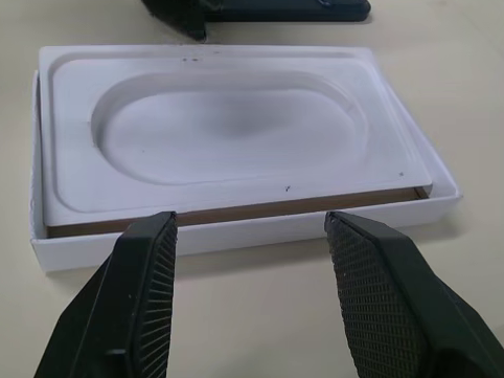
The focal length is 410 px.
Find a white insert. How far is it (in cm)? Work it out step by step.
Location: (221, 139)
Edges: (42, 137), (403, 123)
Apparent size = sqrt((403 - 42)**2 + (137 - 123)**2) = 361 px
Real size ~ 16.6 cm
Distance = focal length * real size / apparent size = 410 * 16.6 / 361 = 18.9 cm
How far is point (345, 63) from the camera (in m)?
0.224
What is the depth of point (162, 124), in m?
0.187
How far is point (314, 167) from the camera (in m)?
0.179
